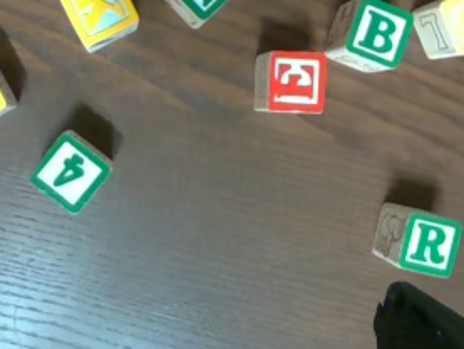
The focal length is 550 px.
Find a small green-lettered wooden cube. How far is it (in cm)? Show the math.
Location: (72, 171)
Edges: (52, 197), (91, 147)
Size in the image = sqrt((91 - 52)**2 + (197 - 147)**2) = 63 px
Physical size ~ 3.1 cm
Distance = focal length * physical size / size in the image = 550 * 3.1 / 63 = 27.1 cm
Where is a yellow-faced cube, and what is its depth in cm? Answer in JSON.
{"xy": [96, 0], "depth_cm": 26.3}
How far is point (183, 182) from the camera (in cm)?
30.0
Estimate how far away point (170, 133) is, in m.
0.30
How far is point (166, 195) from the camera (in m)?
0.30
